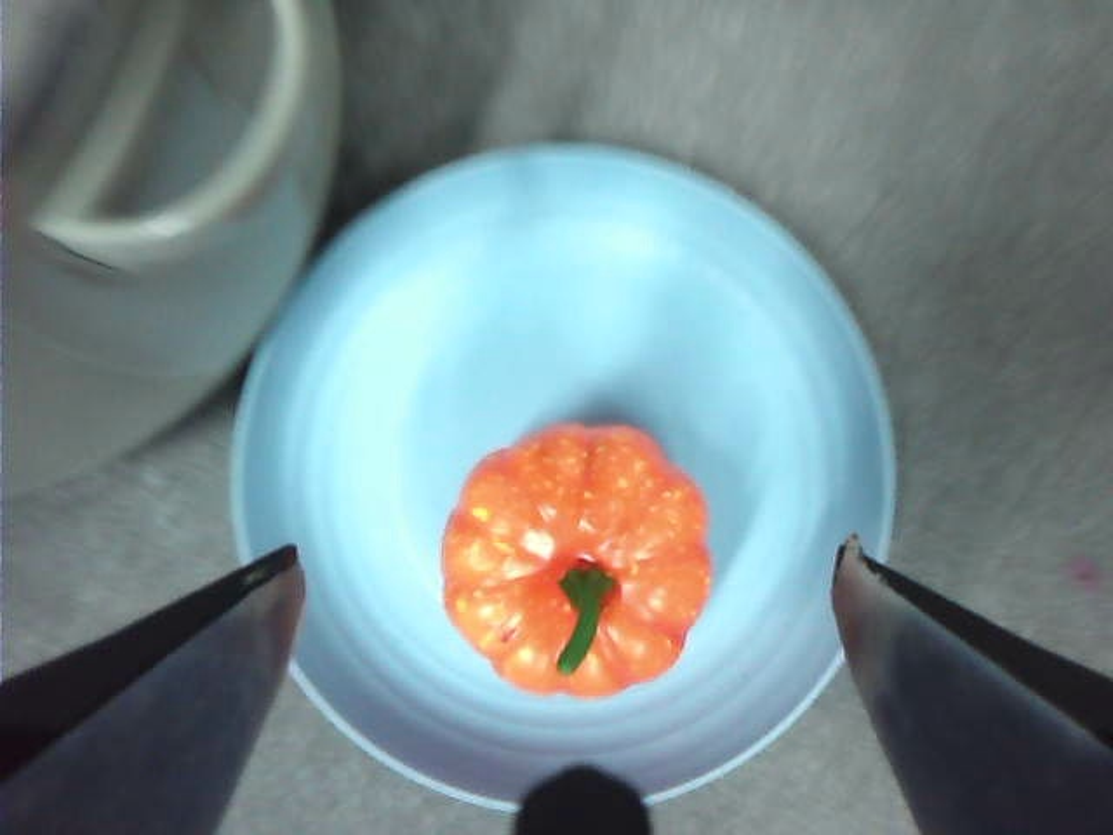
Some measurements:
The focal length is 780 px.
The distance from the camera to the blue plate at (531, 287) is 26.7 cm.
The true width of the blue plate at (531, 287) is 20.3 cm.
